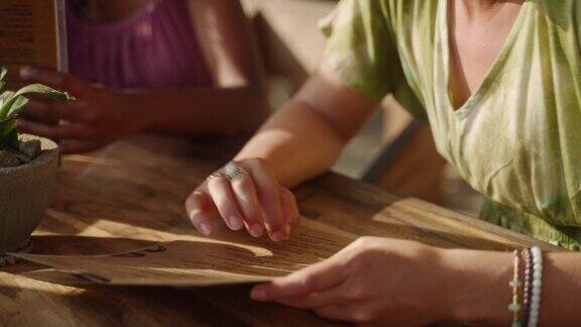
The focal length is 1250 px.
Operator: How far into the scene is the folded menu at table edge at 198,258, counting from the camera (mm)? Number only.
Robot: 1017
